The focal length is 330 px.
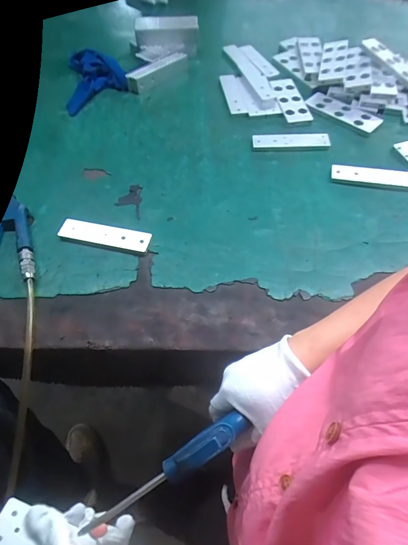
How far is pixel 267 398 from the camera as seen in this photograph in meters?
0.292

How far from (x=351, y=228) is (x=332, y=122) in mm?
282

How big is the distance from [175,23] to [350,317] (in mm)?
818

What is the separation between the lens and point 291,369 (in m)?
0.297

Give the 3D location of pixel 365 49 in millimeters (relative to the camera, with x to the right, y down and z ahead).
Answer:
(349, -483, 718)

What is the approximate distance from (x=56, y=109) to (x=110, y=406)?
843mm

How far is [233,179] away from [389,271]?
0.314m

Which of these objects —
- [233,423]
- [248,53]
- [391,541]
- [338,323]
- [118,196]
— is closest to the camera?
[391,541]

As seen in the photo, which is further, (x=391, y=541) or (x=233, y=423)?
(x=233, y=423)

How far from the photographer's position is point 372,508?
139 millimetres

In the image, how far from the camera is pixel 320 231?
560 millimetres

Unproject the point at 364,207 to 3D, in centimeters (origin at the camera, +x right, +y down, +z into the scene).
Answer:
(28.3, -11.4, 58.5)

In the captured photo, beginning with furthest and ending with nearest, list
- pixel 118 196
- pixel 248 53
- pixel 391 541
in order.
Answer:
pixel 248 53 → pixel 118 196 → pixel 391 541

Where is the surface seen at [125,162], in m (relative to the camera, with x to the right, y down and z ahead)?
(-0.154, -0.217, 0.653)

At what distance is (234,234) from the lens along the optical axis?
559 millimetres

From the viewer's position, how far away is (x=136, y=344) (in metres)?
0.462

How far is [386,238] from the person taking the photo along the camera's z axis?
1.820 ft

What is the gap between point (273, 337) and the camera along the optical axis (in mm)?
462

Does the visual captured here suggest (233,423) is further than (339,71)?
No

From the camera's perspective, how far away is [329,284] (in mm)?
512

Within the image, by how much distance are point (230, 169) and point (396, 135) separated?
0.344 meters

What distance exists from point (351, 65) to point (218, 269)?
57.0 cm

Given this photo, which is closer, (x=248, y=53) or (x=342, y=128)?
(x=342, y=128)
